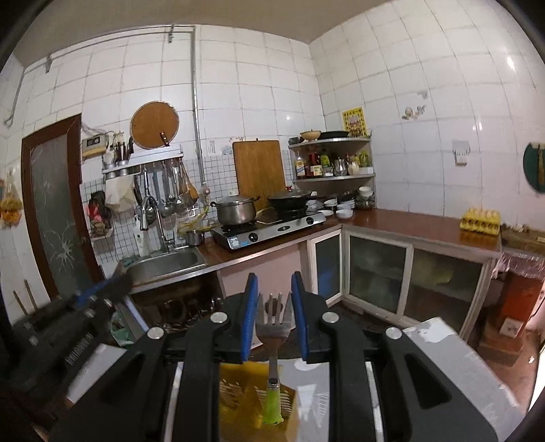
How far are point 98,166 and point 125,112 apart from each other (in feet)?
1.424

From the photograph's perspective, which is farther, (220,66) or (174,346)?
(220,66)

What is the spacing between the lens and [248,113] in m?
1.581

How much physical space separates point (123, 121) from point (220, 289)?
133.1 cm

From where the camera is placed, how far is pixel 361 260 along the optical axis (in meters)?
1.386

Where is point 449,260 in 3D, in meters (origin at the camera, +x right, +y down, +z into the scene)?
(0.955, 0.204, 0.823)

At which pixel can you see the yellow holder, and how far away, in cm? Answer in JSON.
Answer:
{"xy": [245, 391], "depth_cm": 24.1}

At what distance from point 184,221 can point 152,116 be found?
32.06 inches

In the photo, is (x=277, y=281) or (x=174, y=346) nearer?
(x=174, y=346)

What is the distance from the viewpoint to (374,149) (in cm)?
162.5

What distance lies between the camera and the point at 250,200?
4.131 ft

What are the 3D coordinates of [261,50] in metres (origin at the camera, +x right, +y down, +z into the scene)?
(-0.112, -1.693, 1.535)

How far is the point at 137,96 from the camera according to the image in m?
1.094

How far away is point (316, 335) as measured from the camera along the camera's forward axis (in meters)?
0.070

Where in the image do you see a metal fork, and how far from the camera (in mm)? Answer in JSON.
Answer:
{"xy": [274, 331], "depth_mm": 106}

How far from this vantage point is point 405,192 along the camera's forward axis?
4.861ft

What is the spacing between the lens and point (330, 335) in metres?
0.069

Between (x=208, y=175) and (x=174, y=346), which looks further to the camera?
(x=208, y=175)

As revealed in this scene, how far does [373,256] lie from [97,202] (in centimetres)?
188.6
